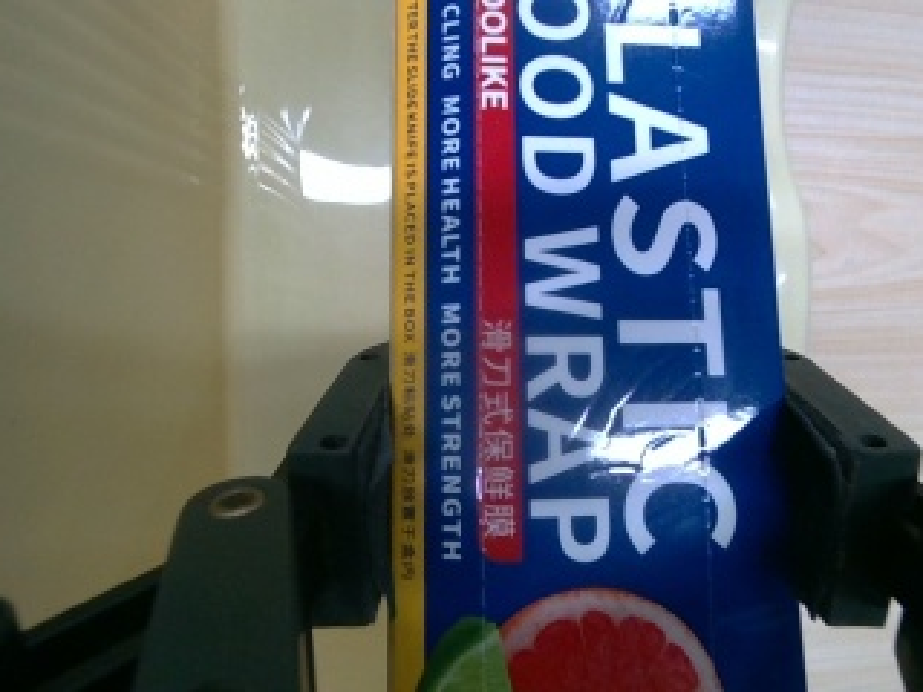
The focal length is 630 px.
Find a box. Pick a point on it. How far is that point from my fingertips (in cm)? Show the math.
Where the fingertips would meet: at (567, 381), depth: about 11.2 cm
Box: at (589, 511), depth: about 8.3 cm
Forward = object depth - fingertip depth = 8.3 - 11.2 = -2.9 cm
Right of the fingertips: about 0.0 cm
Down from the fingertips: about 1.6 cm
Total distance = sqrt(forward^2 + right^2 + down^2) = sqrt((-2.9)^2 + 0.0^2 + 1.6^2) = 3.3 cm
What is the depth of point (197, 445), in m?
0.221
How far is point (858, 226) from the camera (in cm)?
29.2
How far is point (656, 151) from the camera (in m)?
0.092
